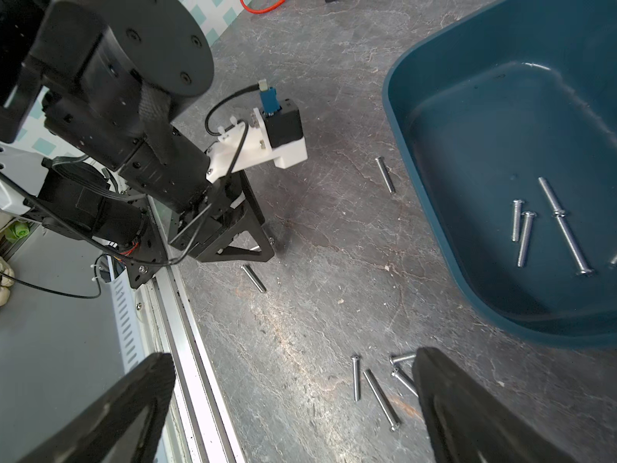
Input: Is the point at (531,235) or the point at (151,27) the nearer one?
Output: The point at (151,27).
Input: Quick check: how far is the point at (151,27) from the point at (531,235)?
Output: 297 millimetres.
Input: Which lies at the greater depth: the point at (53,431) or the point at (496,44)?
Output: The point at (53,431).
Input: Judging from the image, how far is the point at (53,431) from the point at (120,96)?
Output: 486 millimetres.
Input: Looking at this photo, what's the depth of the point at (120,96)?
Output: 147 millimetres.
Input: Quick one: depth of the point at (193,446)?
Output: 276 millimetres.
